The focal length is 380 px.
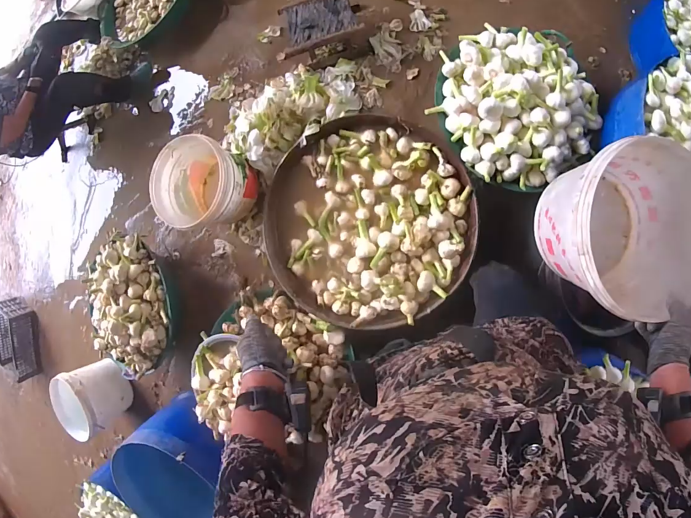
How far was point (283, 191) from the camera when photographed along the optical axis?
1160 millimetres

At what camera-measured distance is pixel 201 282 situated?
1.415m

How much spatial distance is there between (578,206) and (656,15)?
3.867ft

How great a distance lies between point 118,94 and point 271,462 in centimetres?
178.7

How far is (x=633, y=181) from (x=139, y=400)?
2.134 meters

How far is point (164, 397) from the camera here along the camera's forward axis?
5.137ft

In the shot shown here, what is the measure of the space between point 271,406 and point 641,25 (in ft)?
5.640

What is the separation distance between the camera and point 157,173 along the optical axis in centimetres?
110.6

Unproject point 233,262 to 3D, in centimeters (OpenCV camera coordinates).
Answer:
(-43.6, 1.2, 142.3)

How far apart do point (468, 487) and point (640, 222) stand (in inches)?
25.53

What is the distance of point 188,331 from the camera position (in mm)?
1450

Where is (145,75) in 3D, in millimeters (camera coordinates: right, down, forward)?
(-921, -795, 1366)

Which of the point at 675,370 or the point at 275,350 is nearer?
the point at 675,370

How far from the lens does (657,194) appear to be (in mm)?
477

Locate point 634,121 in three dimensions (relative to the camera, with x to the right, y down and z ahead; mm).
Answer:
(714, -362, 703)

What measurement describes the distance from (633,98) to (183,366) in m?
1.866

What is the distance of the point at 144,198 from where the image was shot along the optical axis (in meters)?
1.528

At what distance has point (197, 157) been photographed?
1292 millimetres

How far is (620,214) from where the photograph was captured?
23.16 inches
